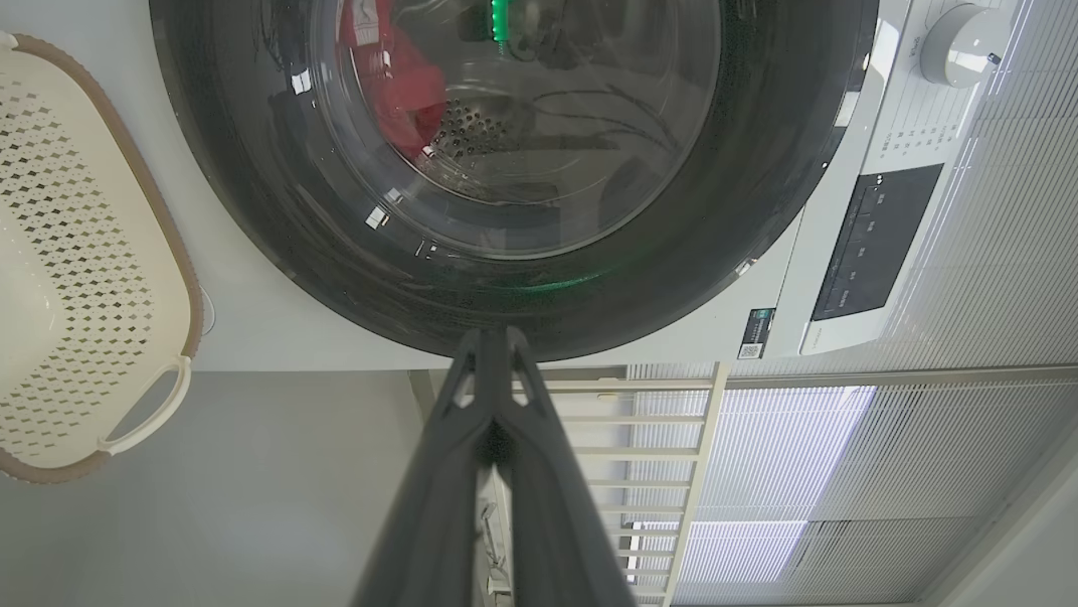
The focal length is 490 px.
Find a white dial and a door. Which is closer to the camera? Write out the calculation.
White dial: pixel (960, 45), depth ≈ 33.3 cm
Door: pixel (219, 161), depth ≈ 37.6 cm
Depths: 33.3 < 37.6
Closer to the camera: white dial
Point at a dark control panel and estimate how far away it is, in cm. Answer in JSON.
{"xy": [875, 242], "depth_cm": 43.5}
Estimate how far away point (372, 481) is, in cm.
128.3
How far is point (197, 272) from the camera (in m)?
0.493
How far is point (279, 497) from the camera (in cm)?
86.7
